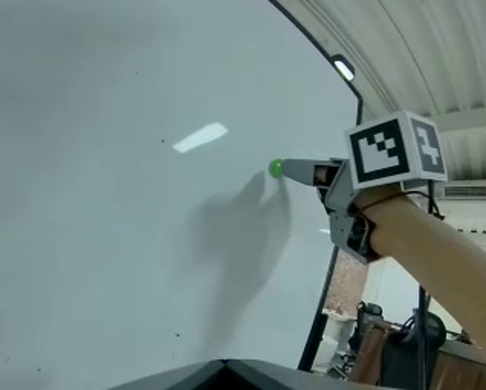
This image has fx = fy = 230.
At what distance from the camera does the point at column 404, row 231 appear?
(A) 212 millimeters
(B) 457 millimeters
A

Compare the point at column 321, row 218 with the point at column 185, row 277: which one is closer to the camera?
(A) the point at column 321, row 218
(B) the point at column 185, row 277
B

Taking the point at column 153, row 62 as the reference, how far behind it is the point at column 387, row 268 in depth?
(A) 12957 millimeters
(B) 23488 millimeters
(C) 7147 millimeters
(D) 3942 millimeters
D

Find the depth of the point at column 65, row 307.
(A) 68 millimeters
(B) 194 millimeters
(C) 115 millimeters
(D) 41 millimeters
B

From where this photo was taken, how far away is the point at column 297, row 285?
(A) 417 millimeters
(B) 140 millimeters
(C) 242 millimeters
A

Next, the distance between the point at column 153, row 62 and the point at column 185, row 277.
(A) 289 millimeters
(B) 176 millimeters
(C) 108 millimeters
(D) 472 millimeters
A

